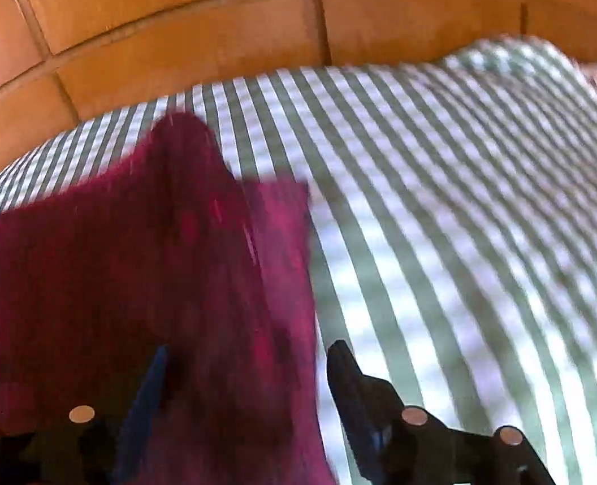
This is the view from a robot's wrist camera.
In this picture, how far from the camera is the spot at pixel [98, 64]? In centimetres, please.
39 cm.
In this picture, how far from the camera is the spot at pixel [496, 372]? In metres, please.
Maybe 0.15 m.
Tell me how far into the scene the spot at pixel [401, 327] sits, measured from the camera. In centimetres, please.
Its depth is about 18 cm.
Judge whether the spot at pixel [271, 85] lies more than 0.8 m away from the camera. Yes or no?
no
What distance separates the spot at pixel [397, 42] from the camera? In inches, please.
18 in.
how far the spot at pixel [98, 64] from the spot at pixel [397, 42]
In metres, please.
Around 0.44 m, point to point.
